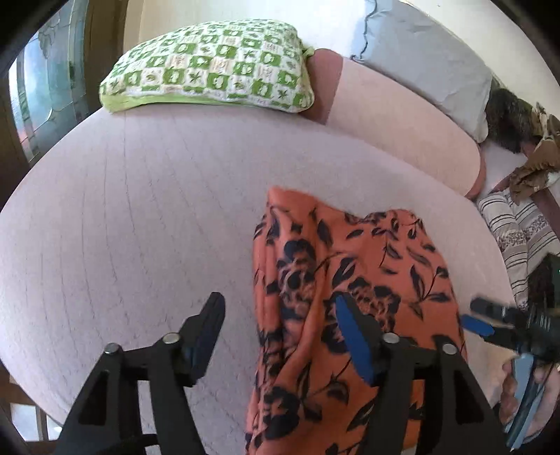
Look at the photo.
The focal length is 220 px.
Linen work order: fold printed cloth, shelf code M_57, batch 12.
Range to the green-and-white checked pillow seen at x=210, y=67? Answer: It's about 29.1 centimetres away.
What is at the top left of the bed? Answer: It is a green and white patterned pillow.
Work out how far the spot at x=307, y=269 is from the camera's viewpoint. Answer: The depth is 15.1 centimetres.
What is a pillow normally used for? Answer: Resting the head
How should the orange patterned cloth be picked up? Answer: Pinch a raised fold and lift gently
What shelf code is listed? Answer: The shelf code listed is M_57.
